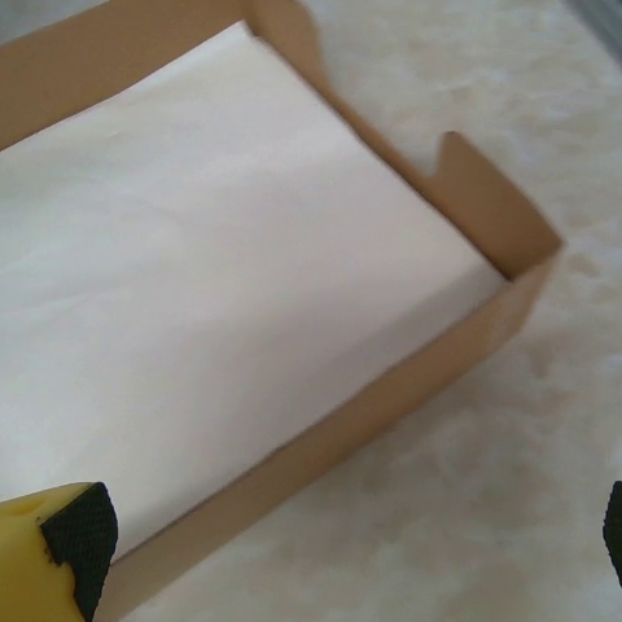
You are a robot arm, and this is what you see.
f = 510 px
What's the range from the camera to the tray located at (372, 412)? A rough figure will do.
16 cm
